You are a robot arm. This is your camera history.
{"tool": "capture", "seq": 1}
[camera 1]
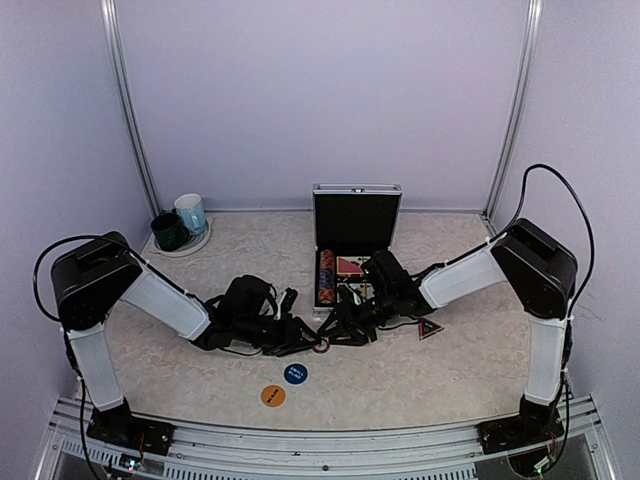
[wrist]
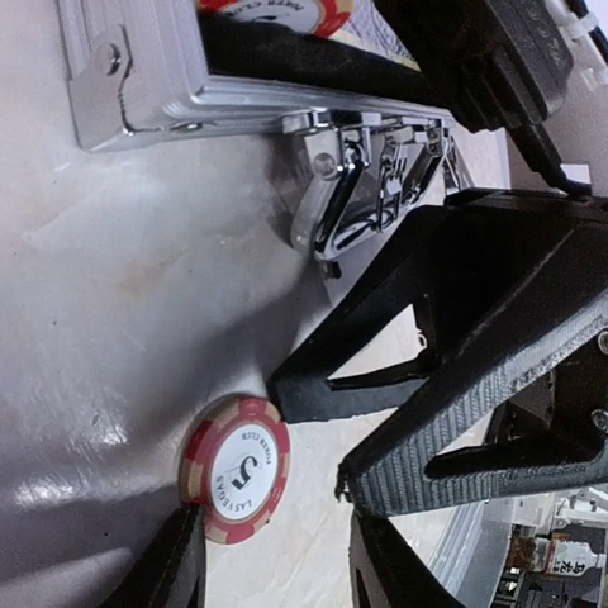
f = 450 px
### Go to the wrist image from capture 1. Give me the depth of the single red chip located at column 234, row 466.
0.106 metres

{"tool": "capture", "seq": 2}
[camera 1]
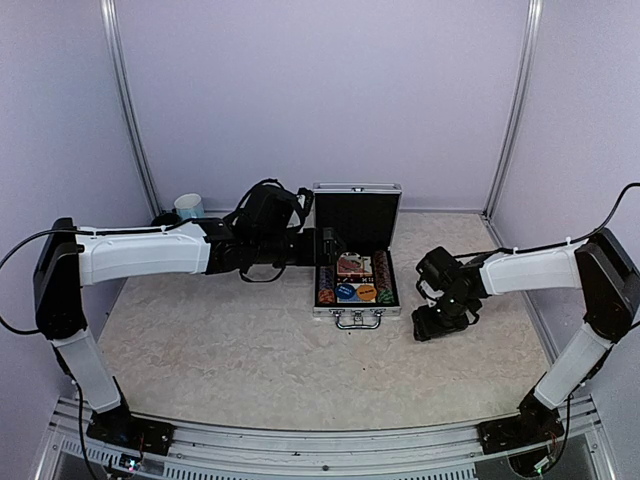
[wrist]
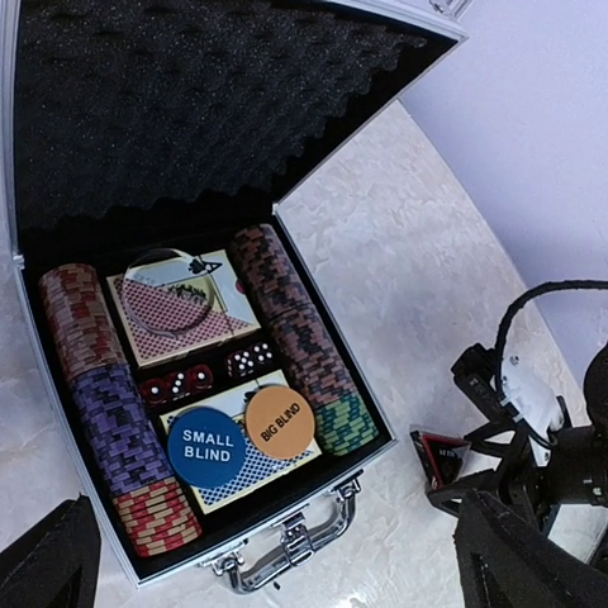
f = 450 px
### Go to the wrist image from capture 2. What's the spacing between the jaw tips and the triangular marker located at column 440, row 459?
0.296 metres

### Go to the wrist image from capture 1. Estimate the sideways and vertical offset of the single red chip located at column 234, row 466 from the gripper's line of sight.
left by 0.010 metres / up by 0.005 metres

